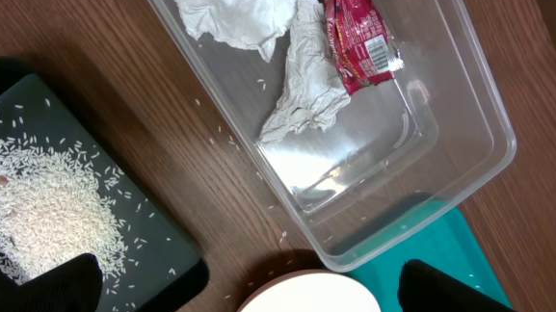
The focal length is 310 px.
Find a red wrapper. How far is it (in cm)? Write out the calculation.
Pixel: (358, 35)
Edge pixels: (330, 42), (384, 26)
Apparent span = √((384 - 330)² + (42 - 26)²) = 56 px
True span ≈ 5.3 cm
Distance from the camera = focal length · true span / apparent span = 310 · 5.3 / 56 = 29.3 cm
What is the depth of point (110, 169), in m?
0.309
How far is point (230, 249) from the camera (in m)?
0.345
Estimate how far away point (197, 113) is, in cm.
31.2
